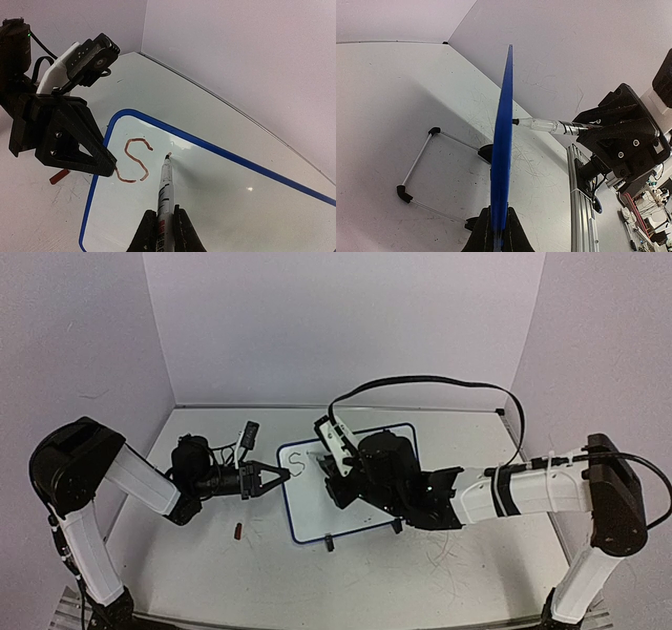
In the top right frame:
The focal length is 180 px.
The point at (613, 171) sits 15.8 cm from the camera.
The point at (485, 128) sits 44.7 cm from the camera.
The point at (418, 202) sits 20.4 cm from the camera.
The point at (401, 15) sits 42.9 cm from the camera.
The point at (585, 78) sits 65.6 cm from the camera.
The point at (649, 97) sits 13.7 cm from the camera.
